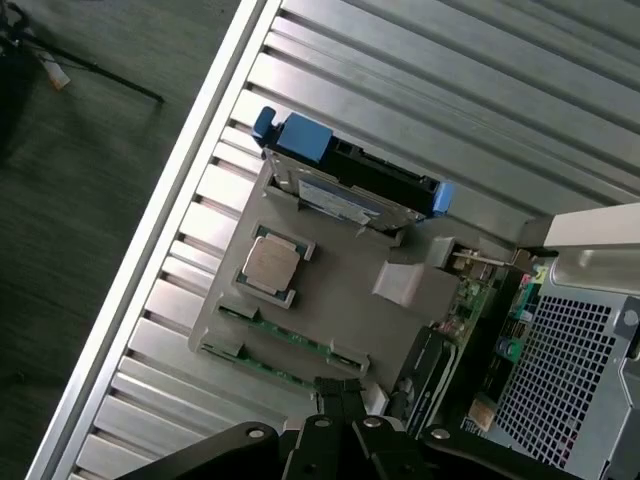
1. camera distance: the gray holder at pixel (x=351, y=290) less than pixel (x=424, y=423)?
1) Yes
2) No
2
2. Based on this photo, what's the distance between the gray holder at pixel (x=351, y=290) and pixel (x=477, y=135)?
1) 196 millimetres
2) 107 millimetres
1
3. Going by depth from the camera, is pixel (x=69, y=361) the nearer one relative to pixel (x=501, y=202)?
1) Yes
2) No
2
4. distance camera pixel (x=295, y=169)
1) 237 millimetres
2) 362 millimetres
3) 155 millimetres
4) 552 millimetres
1
